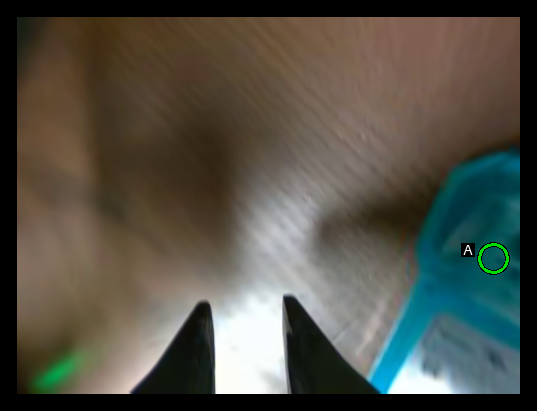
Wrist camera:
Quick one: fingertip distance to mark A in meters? approximately 0.075 m
